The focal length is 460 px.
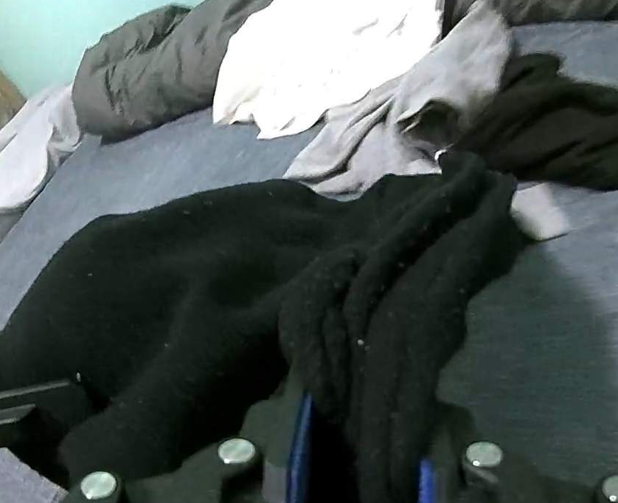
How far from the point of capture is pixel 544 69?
482 mm

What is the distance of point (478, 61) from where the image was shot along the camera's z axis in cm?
52.3

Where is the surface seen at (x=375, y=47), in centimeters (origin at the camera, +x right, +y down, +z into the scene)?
(11.0, -35.6, 72.9)

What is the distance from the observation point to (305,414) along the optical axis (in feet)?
0.298

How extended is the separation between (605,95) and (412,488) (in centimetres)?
53.6

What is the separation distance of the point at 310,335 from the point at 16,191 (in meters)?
1.393

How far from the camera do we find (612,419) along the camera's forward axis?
0.263 meters

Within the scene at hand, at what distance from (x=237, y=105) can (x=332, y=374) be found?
0.828 meters

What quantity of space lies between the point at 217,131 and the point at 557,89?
65.4 centimetres

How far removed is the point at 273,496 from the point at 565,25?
801mm

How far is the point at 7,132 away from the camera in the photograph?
1451 millimetres

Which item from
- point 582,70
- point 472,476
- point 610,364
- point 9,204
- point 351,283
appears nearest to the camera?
point 472,476

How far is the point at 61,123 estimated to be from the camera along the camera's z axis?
1328 millimetres

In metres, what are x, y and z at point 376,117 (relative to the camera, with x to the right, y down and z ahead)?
(0.086, -0.175, 0.572)

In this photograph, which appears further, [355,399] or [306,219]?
[306,219]

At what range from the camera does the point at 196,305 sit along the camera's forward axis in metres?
0.163

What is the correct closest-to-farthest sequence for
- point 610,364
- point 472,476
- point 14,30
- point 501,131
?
point 472,476, point 610,364, point 501,131, point 14,30

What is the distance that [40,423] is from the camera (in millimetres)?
114

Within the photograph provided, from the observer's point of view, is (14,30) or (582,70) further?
(14,30)

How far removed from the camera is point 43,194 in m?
1.181

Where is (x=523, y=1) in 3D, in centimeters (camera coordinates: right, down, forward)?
(34.3, -41.7, 60.4)

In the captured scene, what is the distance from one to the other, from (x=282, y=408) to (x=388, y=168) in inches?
17.57
